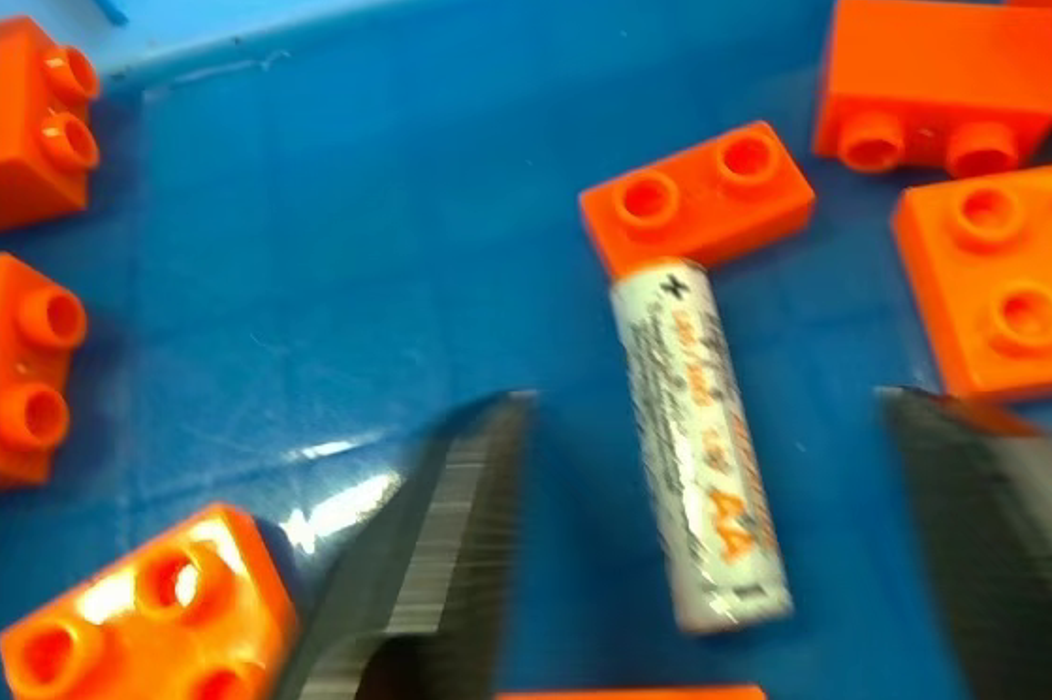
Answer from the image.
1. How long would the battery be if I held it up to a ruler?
approx. 5.2 cm
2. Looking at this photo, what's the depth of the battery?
approx. 10.1 cm
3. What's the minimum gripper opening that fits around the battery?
approx. 1.5 cm
